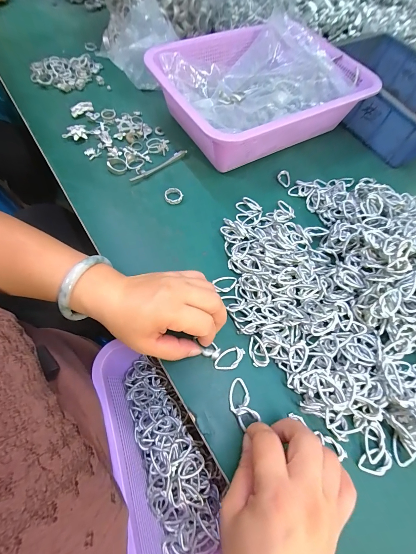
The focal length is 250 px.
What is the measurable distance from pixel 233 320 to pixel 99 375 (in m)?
0.165

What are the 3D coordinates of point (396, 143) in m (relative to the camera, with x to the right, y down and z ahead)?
(0.290, -0.206, 0.378)

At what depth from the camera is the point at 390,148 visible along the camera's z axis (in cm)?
38.8

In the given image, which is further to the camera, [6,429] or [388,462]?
[388,462]

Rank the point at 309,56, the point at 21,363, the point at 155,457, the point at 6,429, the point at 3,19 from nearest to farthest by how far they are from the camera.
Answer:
the point at 6,429, the point at 21,363, the point at 155,457, the point at 309,56, the point at 3,19

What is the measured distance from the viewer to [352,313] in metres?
0.268

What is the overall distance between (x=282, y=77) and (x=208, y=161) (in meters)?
0.180

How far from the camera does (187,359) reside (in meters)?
0.250

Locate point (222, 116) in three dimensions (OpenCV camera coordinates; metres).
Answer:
(0.022, -0.247, 0.377)

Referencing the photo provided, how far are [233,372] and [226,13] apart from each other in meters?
0.612

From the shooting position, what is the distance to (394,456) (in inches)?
9.02

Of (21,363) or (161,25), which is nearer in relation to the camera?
(21,363)

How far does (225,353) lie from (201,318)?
0.215 ft

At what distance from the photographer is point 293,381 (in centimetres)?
24.3

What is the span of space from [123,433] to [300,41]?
58.0 cm

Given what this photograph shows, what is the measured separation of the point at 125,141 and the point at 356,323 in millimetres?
409

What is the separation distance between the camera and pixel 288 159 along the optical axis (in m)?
0.403

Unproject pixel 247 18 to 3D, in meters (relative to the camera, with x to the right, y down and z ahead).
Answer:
(0.071, -0.467, 0.444)

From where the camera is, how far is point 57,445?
15.4 centimetres

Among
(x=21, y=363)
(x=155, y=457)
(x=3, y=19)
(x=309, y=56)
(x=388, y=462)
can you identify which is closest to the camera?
(x=21, y=363)

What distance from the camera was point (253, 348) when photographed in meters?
0.262

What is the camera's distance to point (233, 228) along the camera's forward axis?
1.041 ft

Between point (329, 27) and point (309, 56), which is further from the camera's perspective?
point (329, 27)
